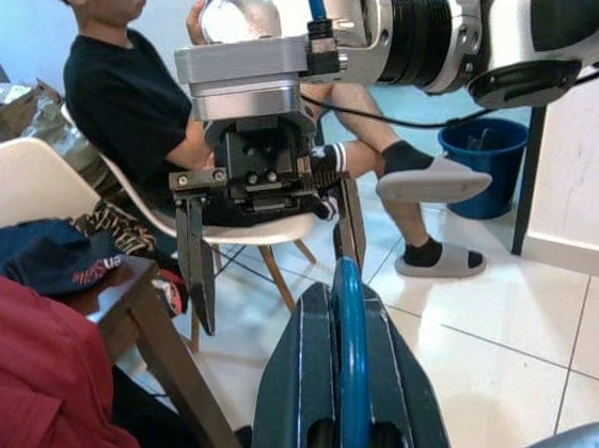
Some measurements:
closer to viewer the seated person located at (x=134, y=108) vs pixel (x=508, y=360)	The seated person located at (x=134, y=108)
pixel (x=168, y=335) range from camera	56.8 cm
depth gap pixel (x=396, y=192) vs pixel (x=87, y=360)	62.5 cm
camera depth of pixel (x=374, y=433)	6.9 cm
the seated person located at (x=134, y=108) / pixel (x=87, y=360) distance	61.5 cm
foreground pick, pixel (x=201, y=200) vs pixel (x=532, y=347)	Pixel (x=201, y=200)
